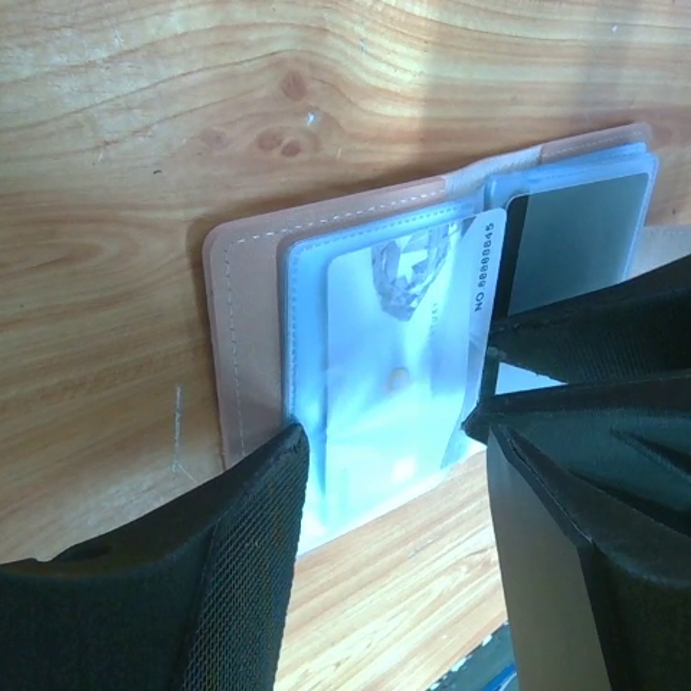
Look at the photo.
**Question:** How big is the sideways gap from the hand to the card holder at pixel x=242, y=330, and which way in centimetres?
**Answer:** left by 3.1 centimeters

**Question:** The whitish credit card at pixel x=408, y=330, left or right of the fingertips, and how much in centimetres?
**Answer:** right by 0.3 centimeters

**Question:** Along the approach vector, what's the offset from the TCP to the whitish credit card at pixel x=408, y=330 in centimetres?
**Answer:** 2.3 centimeters

